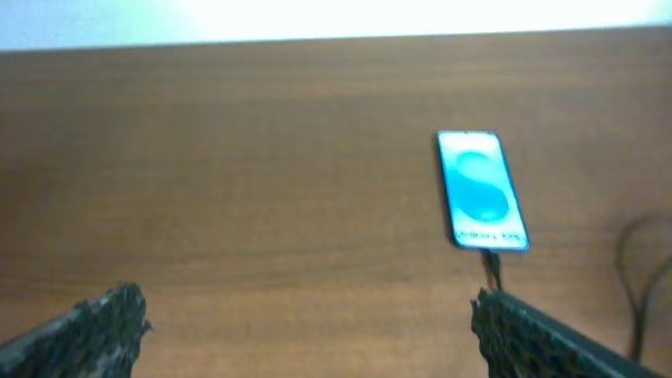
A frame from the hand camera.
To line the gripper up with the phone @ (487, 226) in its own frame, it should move 181 mm to the right and 142 mm down.
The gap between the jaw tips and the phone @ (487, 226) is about 339 mm.
